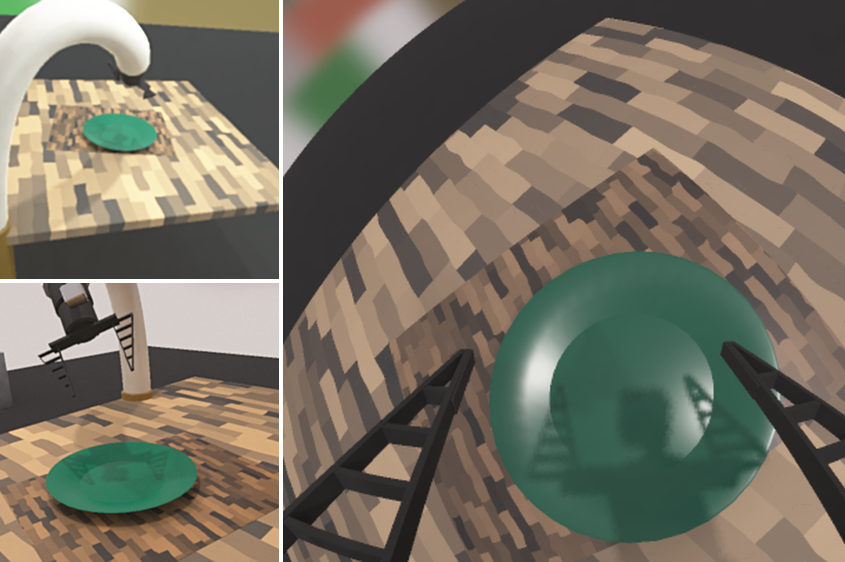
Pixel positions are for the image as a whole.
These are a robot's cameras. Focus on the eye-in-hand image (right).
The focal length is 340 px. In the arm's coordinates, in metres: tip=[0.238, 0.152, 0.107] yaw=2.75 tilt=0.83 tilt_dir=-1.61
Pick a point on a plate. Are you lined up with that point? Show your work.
Plate: pixel (631, 397)
Spot straight below the gripper: (651, 388)
Error right in the picture ≈ -0.017 m
Error up in the picture ≈ -0.006 m
Picture right, in the arm's axes = (cos(yaw), sin(yaw)) = (cos(2.75), sin(2.75)) = (-0.924, 0.382)
Picture up, in the arm's axes = (-sin(yaw), cos(yaw)) = (-0.382, -0.924)
Move = error right * picture right + error up * picture up = -0.017 * (-0.924, 0.382) + (-0.006) * (-0.382, -0.924) = (0.018, -0.001) m
Target = tip + move = (0.238, 0.152) + (0.018, -0.001) = (0.256, 0.151) m
Distance to move = sqrt(0.018^2 + (-0.001)^2) = 0.018 m
Lined up (within 0.02 m)? 0.018 < 0.02, so yes
